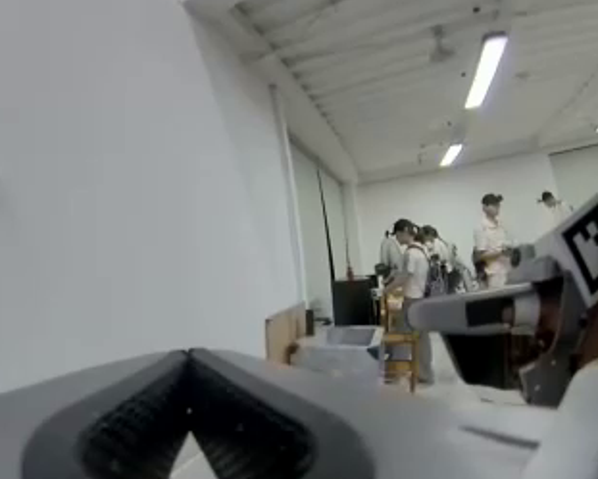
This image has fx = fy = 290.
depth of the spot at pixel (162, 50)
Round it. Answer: Maybe 95 centimetres.
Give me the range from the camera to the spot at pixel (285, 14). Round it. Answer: 171 centimetres, roughly.
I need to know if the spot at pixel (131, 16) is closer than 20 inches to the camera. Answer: No
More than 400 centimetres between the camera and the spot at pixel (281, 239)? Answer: No
